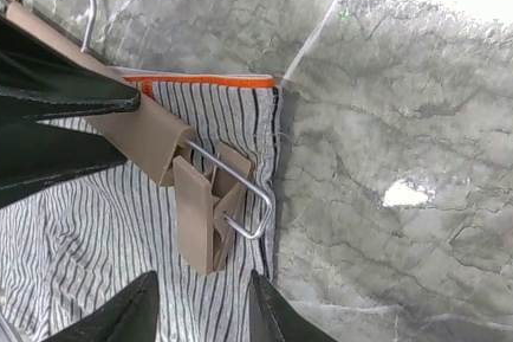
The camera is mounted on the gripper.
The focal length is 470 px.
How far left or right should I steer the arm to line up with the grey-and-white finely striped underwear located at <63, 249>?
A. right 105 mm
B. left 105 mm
B.
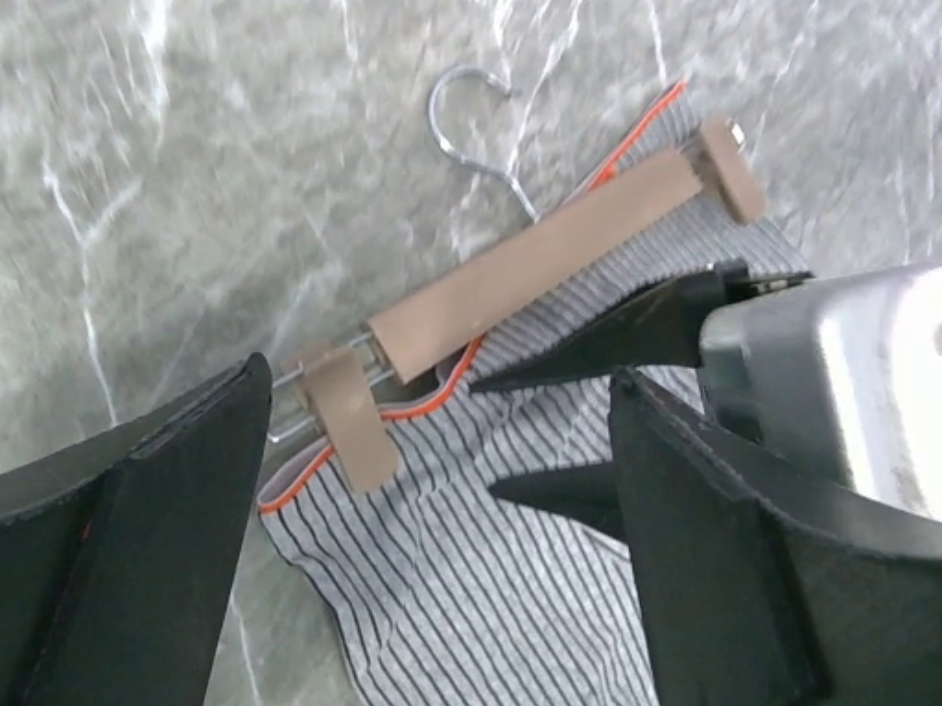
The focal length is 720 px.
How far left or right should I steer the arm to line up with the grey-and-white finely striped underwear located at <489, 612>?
Right 15 mm.
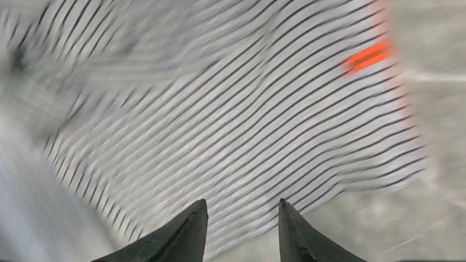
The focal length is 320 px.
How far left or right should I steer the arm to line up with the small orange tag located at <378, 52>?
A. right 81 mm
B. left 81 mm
A.
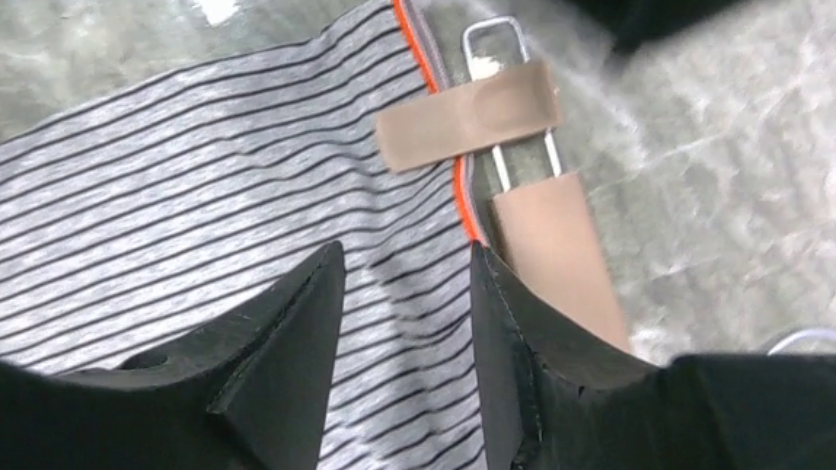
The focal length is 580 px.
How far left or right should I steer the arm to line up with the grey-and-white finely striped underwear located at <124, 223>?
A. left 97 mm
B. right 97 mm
A.
